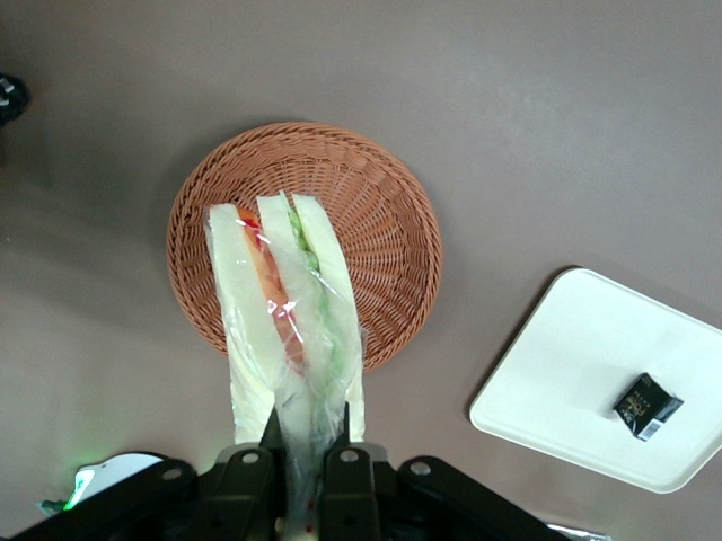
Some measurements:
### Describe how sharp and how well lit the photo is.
The photo is reasonably clear and evenly lit, with soft shadows.

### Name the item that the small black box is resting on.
A white tray

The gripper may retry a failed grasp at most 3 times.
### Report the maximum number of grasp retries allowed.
3 retries

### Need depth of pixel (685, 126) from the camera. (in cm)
47.6

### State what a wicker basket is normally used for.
It is normally used for holding or serving items such as bread or fruit.

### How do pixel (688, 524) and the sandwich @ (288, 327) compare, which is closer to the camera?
sandwich @ (288, 327)

